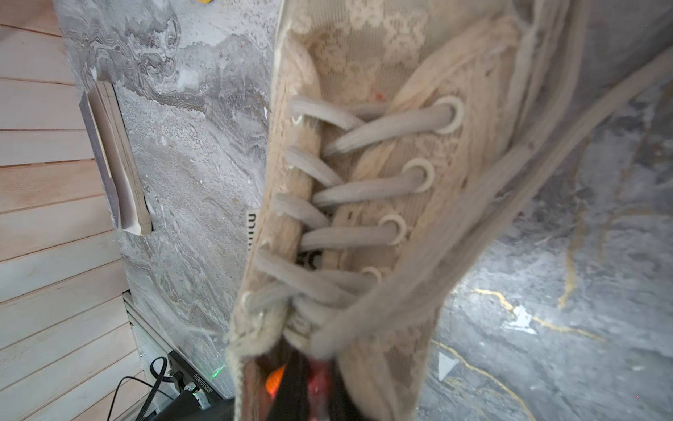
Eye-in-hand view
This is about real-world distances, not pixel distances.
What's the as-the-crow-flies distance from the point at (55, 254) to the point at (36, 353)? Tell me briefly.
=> It's about 6.9 inches.
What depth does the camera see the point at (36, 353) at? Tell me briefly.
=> I'd say 15.9 inches.
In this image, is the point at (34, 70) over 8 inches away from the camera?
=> Yes
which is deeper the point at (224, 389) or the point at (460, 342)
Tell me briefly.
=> The more distant is the point at (224, 389).
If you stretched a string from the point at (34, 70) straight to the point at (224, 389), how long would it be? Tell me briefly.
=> Straight line: 20.7 inches.
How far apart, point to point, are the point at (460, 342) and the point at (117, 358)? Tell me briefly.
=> About 28.5 inches, straight-line.
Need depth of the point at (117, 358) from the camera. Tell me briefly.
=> About 20.5 inches.
